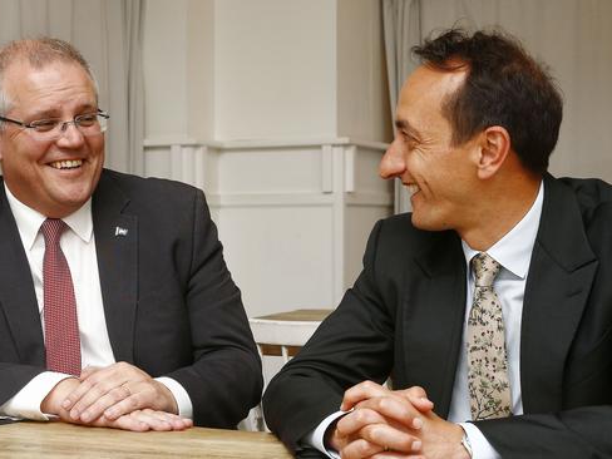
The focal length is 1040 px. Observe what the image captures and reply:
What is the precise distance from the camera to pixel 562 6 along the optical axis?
622 centimetres

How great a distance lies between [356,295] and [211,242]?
47cm

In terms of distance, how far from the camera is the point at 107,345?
2.39m

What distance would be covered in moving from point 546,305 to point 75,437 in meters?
0.86

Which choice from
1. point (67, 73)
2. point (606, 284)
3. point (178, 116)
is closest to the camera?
point (606, 284)

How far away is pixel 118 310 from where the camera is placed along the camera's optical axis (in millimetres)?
2370

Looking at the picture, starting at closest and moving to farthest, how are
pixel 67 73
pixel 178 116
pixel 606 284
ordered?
pixel 606 284, pixel 67 73, pixel 178 116

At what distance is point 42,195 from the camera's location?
2.40m

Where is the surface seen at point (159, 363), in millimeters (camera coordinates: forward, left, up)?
(2403, 337, -308)

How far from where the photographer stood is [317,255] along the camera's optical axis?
571 cm

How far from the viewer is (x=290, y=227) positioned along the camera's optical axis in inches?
228

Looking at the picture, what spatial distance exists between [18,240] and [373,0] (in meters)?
4.26

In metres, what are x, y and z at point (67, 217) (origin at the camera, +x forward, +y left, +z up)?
(2.45, 0.56, 0.03)

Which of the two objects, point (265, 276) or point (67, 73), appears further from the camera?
point (265, 276)

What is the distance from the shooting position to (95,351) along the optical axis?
239 cm

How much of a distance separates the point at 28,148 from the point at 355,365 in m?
0.90

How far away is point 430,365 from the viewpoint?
1993 mm

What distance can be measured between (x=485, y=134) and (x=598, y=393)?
0.51m

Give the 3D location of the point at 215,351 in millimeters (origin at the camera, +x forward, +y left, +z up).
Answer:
(2378, 207, -279)

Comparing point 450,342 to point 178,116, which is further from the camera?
point 178,116

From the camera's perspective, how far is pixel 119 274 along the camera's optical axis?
7.88 ft

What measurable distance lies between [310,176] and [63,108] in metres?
3.45

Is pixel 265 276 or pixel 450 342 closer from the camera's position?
pixel 450 342
